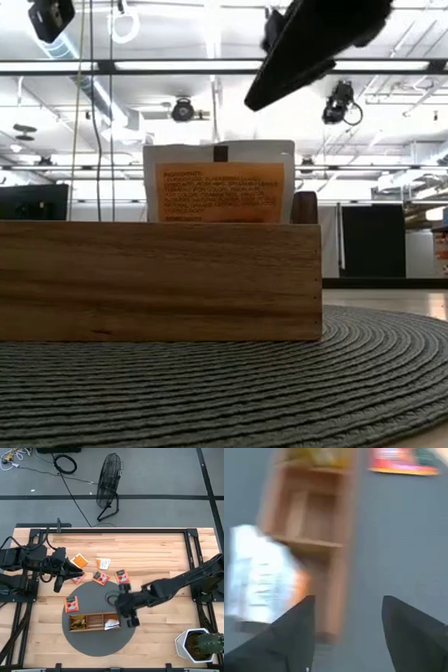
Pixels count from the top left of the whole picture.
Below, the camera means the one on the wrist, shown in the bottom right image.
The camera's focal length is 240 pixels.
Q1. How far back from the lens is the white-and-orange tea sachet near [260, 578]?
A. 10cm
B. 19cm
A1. B.

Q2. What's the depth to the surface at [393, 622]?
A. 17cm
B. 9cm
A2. B.

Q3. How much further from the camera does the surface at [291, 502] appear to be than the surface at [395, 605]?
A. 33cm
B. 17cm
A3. B.

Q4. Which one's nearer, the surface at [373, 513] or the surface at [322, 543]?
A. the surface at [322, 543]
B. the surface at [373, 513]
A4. A.

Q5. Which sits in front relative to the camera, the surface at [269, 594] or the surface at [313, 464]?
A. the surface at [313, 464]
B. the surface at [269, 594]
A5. B.

